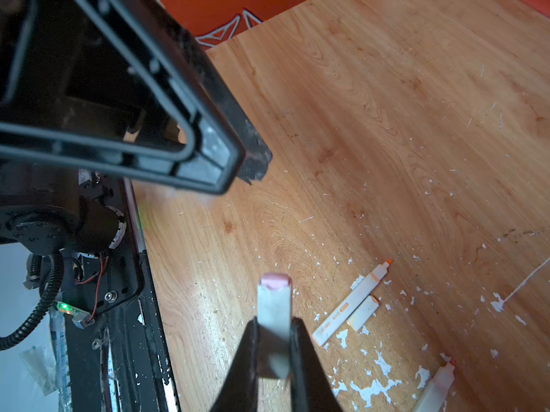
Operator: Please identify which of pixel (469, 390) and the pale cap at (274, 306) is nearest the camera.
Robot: The pale cap at (274, 306).
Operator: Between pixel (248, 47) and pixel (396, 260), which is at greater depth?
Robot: Pixel (248, 47).
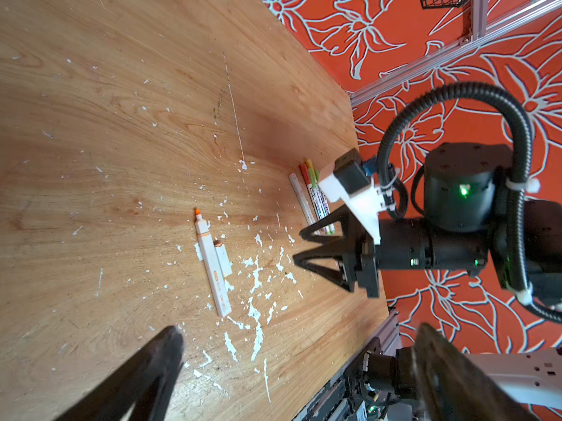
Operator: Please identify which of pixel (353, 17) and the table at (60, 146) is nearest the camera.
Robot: The table at (60, 146).
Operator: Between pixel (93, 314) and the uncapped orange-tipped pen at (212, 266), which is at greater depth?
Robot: The uncapped orange-tipped pen at (212, 266).
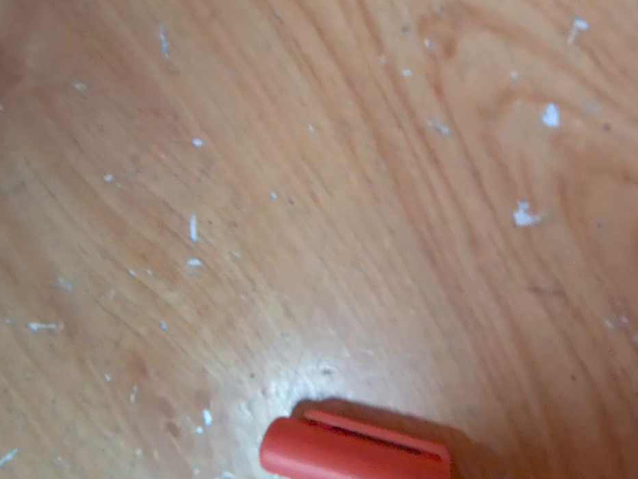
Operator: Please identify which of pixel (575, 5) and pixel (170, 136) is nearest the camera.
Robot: Pixel (575, 5).
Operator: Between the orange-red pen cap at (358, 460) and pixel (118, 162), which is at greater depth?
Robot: Pixel (118, 162).
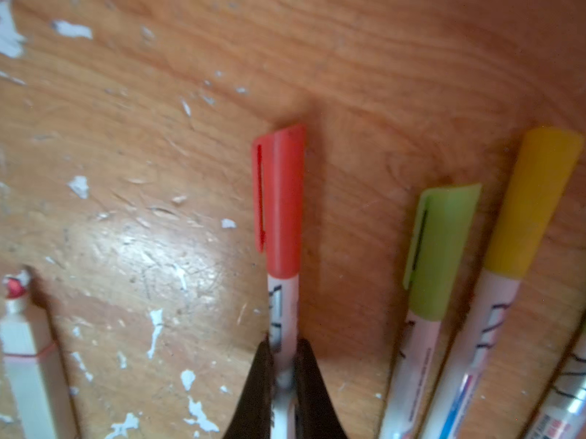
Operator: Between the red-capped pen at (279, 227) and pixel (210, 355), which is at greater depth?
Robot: Pixel (210, 355).
